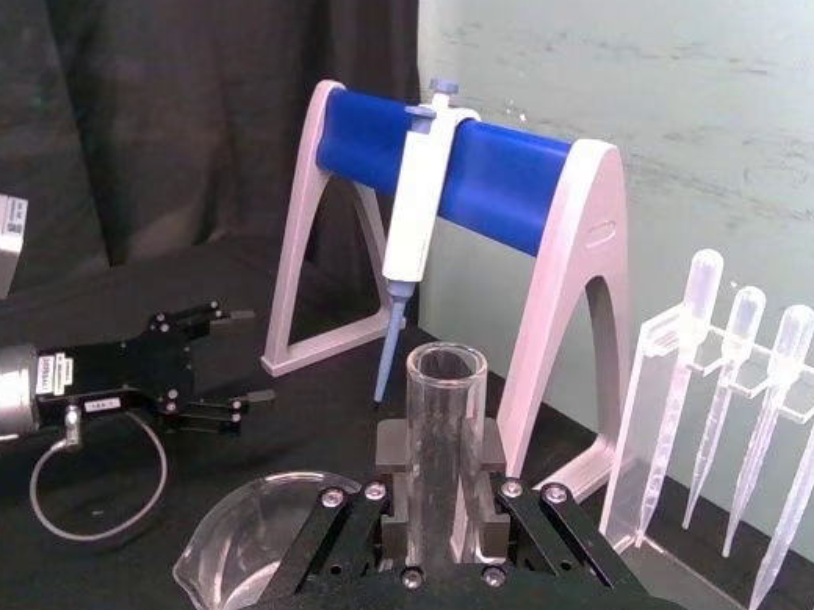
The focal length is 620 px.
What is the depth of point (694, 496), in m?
0.355
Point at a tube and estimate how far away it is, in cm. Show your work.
Position in the image: (445, 413)
Edges: (410, 455), (481, 455)
Apparent size = 481 - 410 = 71 px
Real size ~ 1.6 cm
Distance from the camera = focal length * real size / apparent size = 620 * 1.6 / 71 = 14.0 cm
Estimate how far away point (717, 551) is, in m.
0.411
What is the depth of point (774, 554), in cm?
32.1
